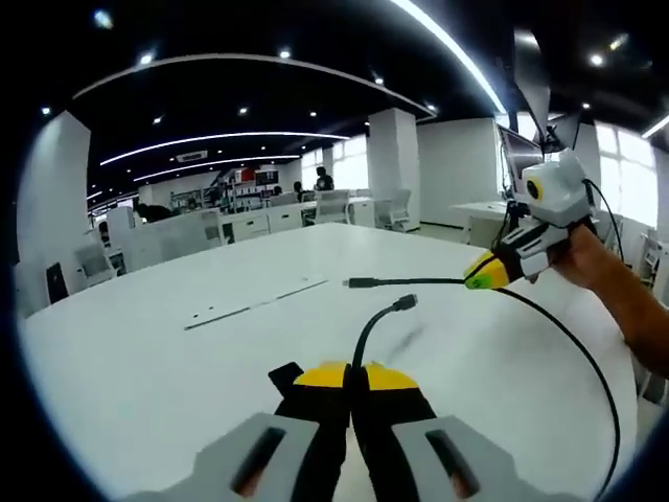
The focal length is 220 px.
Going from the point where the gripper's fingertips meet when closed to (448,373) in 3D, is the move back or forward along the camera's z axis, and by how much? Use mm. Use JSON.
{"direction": "forward", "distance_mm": 60}

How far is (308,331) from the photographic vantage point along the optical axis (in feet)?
0.903

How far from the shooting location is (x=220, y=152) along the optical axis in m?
4.837

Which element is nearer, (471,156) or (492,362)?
(492,362)

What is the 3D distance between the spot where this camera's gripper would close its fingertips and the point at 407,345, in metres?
0.141

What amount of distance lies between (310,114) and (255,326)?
468.1cm

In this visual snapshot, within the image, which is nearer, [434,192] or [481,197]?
[481,197]

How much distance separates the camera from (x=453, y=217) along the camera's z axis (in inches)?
177.59

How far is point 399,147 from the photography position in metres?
3.742

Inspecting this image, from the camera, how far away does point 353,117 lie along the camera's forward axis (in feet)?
13.992

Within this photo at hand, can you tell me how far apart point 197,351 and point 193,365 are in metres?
0.027

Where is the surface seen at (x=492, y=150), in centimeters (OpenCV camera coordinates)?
(288.4, -219.1, 340.4)

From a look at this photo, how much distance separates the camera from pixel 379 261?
0.513 metres

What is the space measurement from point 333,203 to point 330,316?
2345mm

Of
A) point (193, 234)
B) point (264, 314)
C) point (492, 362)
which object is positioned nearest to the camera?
point (492, 362)

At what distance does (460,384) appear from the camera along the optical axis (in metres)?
0.168

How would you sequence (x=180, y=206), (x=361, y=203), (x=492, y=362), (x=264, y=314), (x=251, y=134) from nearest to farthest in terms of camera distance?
(x=492, y=362)
(x=264, y=314)
(x=361, y=203)
(x=251, y=134)
(x=180, y=206)

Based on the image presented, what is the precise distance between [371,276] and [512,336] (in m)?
0.285

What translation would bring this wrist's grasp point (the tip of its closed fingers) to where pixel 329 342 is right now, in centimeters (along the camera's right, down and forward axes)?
(-2.3, 5.1, 12.8)

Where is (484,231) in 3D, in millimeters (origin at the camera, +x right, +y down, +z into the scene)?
(1329, -263, 1898)

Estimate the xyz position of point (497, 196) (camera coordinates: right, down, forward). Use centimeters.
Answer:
(295.1, -124.9, 362.1)

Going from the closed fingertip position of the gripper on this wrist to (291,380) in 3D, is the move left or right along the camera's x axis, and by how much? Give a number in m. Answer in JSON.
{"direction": "left", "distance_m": 0.057}

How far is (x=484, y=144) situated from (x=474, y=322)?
4.817 meters

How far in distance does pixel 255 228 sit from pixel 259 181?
3157 millimetres

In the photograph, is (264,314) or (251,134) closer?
(264,314)

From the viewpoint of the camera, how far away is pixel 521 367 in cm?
16.3

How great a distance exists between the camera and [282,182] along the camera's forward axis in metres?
5.343
